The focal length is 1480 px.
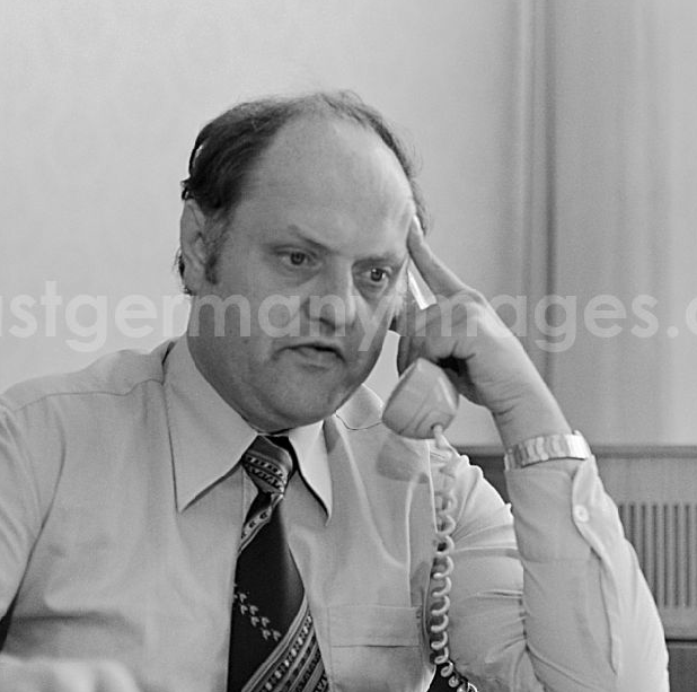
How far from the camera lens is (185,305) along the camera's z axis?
99.7 inches

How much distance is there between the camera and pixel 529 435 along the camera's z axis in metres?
1.56

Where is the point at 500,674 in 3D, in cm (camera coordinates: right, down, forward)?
(16, 35, 157)

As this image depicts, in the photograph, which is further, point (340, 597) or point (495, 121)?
point (495, 121)

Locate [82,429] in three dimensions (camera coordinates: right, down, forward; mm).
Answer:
(-274, 86, 1525)

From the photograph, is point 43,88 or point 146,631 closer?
point 146,631

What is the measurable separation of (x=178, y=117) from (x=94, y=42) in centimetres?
19

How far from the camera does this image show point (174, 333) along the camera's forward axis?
252 cm

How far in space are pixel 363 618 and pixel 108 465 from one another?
31cm

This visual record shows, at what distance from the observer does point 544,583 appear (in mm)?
1504

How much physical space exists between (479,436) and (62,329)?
3.07 feet

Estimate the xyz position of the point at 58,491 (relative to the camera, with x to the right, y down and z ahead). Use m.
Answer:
(-0.29, 0.14, 1.47)

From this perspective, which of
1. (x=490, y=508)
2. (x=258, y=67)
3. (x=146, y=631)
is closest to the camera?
(x=146, y=631)

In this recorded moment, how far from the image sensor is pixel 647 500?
2.25 meters

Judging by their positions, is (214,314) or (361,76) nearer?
(214,314)

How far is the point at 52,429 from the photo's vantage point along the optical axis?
1504 millimetres

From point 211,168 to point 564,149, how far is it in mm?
1419

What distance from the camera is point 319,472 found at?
162 cm

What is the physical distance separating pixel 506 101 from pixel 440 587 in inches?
64.5

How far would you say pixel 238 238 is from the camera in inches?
63.1

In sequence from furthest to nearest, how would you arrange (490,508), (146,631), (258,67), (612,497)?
(258,67), (612,497), (490,508), (146,631)

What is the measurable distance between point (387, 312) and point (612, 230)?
131 centimetres

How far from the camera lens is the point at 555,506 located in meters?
1.51
